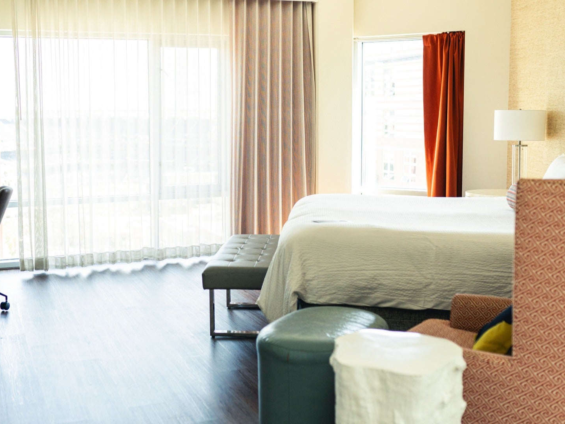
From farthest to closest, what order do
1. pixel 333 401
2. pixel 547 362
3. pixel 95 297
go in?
pixel 95 297, pixel 333 401, pixel 547 362

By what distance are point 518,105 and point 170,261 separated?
336 centimetres

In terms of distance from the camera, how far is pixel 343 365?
5.86ft

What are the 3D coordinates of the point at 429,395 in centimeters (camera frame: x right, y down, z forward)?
(40, 50, 175)

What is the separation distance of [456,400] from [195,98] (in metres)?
4.19

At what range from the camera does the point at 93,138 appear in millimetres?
5261

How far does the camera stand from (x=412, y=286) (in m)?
3.02

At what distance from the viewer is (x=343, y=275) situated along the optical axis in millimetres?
3066

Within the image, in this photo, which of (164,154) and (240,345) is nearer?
(240,345)

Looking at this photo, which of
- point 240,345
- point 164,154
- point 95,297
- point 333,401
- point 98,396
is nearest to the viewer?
point 333,401

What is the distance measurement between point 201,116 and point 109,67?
873 mm

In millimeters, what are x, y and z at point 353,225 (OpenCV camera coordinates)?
(367, 68, 3283)

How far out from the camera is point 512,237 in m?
3.06

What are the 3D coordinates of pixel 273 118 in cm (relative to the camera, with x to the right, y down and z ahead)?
(-8, -84, 569)

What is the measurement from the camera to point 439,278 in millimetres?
3002

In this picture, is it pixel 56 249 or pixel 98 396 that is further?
pixel 56 249

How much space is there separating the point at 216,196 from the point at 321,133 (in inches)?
44.4

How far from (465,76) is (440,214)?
253cm

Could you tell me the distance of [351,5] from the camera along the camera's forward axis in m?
5.70

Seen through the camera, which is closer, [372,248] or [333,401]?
[333,401]

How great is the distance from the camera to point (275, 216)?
582 centimetres

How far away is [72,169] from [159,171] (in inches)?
28.5

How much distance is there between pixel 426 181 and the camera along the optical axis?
20.0 ft
